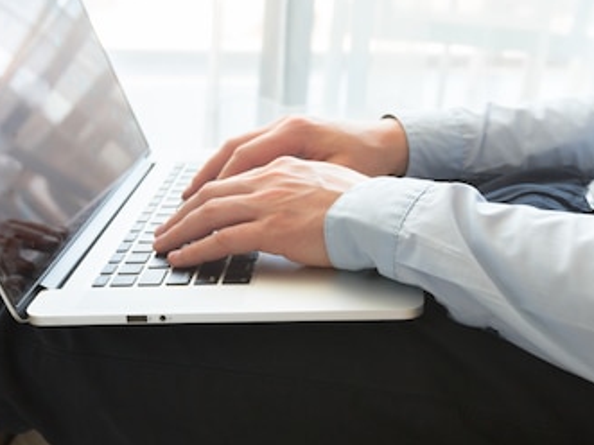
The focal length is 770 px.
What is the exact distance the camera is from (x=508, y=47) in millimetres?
1510

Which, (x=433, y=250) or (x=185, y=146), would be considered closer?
(x=433, y=250)

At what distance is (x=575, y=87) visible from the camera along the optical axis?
1559 millimetres

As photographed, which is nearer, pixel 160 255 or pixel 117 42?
pixel 160 255

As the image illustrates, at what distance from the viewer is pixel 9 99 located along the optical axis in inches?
29.9

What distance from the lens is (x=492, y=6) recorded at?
1.46 m

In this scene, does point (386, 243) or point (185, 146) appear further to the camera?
point (185, 146)

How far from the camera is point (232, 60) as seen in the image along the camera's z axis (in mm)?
1535

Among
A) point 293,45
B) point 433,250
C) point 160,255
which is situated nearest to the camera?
point 433,250

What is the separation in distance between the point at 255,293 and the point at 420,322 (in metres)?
0.14

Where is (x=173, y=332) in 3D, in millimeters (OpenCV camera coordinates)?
(-98, 88, 632)

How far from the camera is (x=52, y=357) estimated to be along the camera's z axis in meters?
0.63

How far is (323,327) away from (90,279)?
0.71 ft

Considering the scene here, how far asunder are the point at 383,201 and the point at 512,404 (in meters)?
0.19

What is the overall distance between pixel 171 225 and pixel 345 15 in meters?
0.86

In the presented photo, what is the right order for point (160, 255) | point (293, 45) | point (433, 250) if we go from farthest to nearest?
point (293, 45) > point (160, 255) > point (433, 250)

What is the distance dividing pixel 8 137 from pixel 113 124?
0.80 ft

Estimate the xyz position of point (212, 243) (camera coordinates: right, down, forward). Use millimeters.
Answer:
(-71, 17, 670)

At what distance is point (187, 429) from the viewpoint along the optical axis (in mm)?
641

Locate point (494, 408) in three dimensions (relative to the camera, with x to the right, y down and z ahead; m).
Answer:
(0.16, 0.15, 0.60)

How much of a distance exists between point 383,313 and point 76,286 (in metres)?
0.27

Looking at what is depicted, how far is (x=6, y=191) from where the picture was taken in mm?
692

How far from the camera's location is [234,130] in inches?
62.1
